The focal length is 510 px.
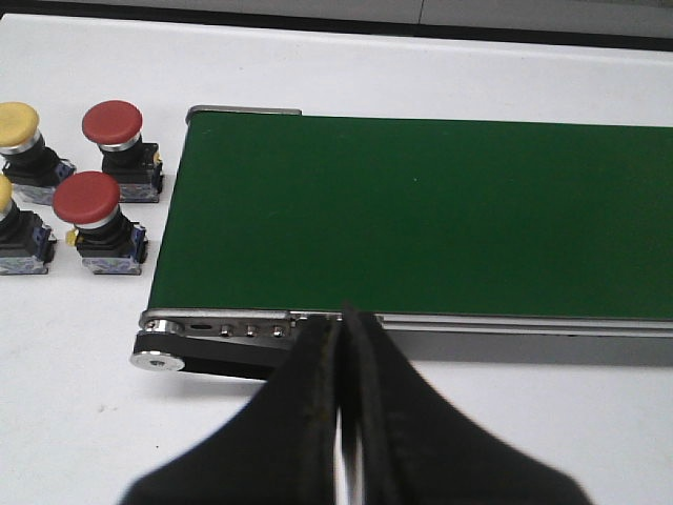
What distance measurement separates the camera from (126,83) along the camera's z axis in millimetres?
469

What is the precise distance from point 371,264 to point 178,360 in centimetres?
11.8

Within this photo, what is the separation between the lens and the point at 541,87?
0.495m

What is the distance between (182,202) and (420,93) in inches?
10.36

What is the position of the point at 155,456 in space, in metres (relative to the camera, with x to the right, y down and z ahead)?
(-0.106, 0.132, 0.303)

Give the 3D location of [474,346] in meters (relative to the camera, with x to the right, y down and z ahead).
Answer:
(0.093, 0.080, 0.350)

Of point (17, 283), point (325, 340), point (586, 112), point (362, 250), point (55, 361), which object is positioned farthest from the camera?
point (586, 112)

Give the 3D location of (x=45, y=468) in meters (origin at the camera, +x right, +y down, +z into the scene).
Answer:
(-0.166, 0.137, 0.296)

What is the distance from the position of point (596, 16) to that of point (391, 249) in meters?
0.377

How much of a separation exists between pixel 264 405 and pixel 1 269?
0.348 meters

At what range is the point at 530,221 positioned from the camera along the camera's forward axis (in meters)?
0.323

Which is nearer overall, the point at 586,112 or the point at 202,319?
the point at 202,319

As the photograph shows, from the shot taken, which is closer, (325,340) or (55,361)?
(325,340)

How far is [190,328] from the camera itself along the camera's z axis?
283mm

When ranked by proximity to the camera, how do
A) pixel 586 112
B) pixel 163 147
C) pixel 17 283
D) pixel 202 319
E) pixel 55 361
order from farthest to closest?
pixel 586 112
pixel 163 147
pixel 17 283
pixel 55 361
pixel 202 319

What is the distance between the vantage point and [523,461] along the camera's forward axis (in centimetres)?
6.2

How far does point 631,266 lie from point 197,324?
25.3 cm

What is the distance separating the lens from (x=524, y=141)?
35.9cm

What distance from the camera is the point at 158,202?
1.313ft

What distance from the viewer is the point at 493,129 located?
0.364 m

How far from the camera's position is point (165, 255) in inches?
11.71

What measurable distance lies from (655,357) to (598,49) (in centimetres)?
32.7
